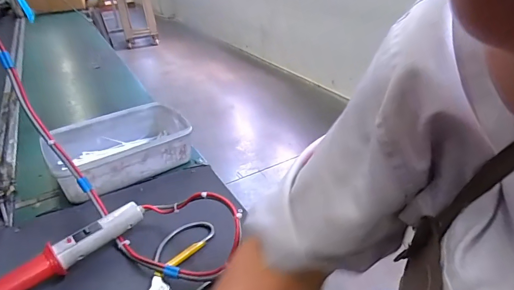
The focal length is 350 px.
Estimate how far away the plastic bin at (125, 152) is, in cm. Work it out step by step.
Edges: (51, 173), (189, 123)
Real span ~ 25.3 cm
Span in the image = sqrt((189 - 51)**2 + (173 - 123)**2) = 147 px
Depth = focal length * real span / span in the image = 350 * 25.3 / 147 = 60.2 cm
